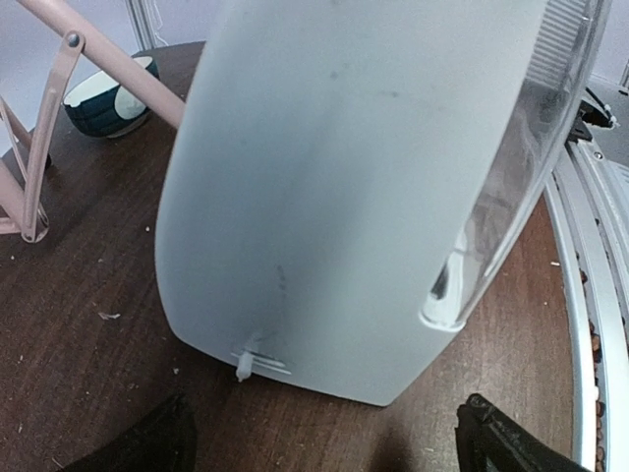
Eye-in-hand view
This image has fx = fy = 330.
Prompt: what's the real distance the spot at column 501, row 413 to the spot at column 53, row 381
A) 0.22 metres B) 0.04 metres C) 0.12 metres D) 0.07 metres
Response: A)

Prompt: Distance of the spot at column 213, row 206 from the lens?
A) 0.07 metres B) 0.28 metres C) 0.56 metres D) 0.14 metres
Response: A)

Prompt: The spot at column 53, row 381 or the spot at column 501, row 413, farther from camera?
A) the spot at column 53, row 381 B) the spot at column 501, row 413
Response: A)

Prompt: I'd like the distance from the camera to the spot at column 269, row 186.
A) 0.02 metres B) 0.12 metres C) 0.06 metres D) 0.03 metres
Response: C)

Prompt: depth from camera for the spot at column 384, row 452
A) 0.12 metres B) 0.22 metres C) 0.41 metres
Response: A)

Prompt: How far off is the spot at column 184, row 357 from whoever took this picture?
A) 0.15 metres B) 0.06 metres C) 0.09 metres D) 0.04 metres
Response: A)

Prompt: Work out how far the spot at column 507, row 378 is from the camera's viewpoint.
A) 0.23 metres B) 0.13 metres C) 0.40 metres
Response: B)

